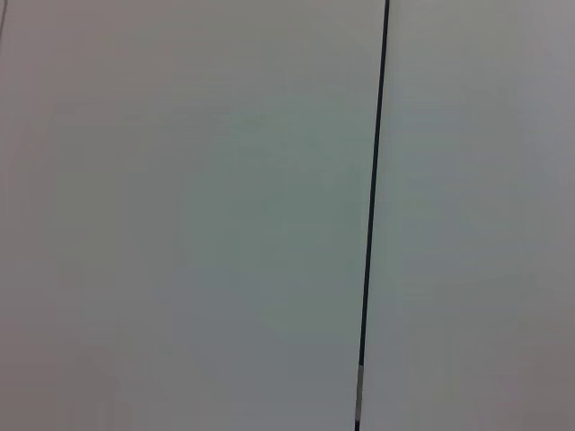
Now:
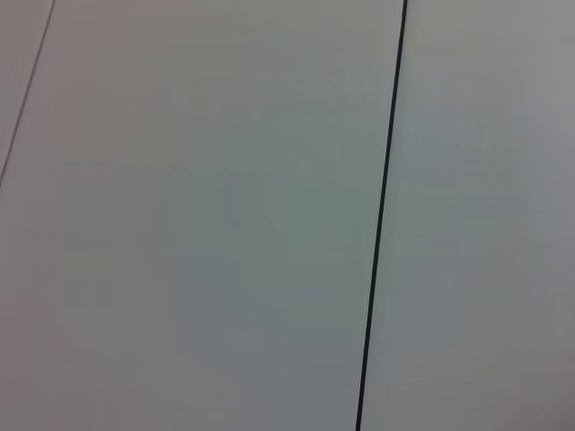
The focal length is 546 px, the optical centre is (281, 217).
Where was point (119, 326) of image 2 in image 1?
[115, 266]
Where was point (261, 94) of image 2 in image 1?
[244, 17]
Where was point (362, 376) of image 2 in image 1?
[363, 301]
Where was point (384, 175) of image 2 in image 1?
[378, 95]
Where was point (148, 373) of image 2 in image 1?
[149, 311]
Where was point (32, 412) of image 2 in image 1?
[37, 355]
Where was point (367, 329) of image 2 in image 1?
[366, 255]
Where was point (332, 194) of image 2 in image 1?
[325, 119]
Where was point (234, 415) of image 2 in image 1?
[238, 346]
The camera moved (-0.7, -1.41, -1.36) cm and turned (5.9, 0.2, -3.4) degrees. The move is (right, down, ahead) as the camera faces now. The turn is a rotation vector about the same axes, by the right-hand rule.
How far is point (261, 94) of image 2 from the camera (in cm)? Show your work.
Same point in image 1: (244, 17)
Lens distortion: small
With the camera's turn undone = (244, 17) rotated by (-5.9, -0.2, 3.4) degrees = (253, 77)
Disparity in y = 77 − 94 = -17 px
Pixels from centre = 77 − 217 = -140 px
Depth = (focal length × move down − pixels from centre × move ahead) / disparity = (546 × (-1.41) − (-140) × (-1.36)) / (-17) = (-769.86 − 190.4) / (-17) = -960.26 / (-17) = 56.5 cm
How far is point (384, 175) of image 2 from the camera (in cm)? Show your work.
Same point in image 1: (378, 95)
Lens distortion: small
With the camera's turn undone = (378, 95) rotated by (-5.9, -0.2, 3.4) degrees = (380, 159)
Disparity in y = 159 − 175 = -16 px
Pixels from centre = 159 − 217 = -58 px
Depth = (focal length × move down − pixels from centre × move ahead) / disparity = (546 × (-1.41) − (-58) × (-1.36)) / (-16) = (-769.86 − 78.88) / (-16) = -848.74 / (-16) = 53.0 cm
